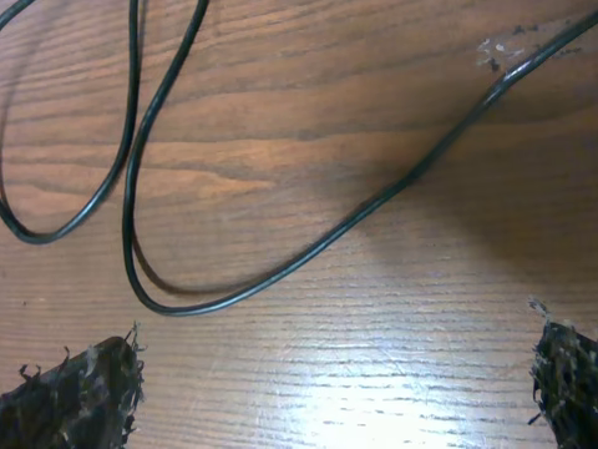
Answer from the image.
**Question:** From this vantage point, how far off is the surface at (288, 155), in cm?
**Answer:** 19.6 cm.

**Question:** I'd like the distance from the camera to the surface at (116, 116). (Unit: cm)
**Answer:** The surface at (116, 116) sits about 24.1 cm away.

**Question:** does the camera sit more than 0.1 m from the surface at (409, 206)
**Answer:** yes

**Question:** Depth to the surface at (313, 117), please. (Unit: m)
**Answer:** The surface at (313, 117) sits about 0.193 m away.

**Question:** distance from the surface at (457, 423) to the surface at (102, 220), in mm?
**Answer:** Roughly 211 mm in a straight line.

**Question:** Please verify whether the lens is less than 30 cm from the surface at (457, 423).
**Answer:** yes

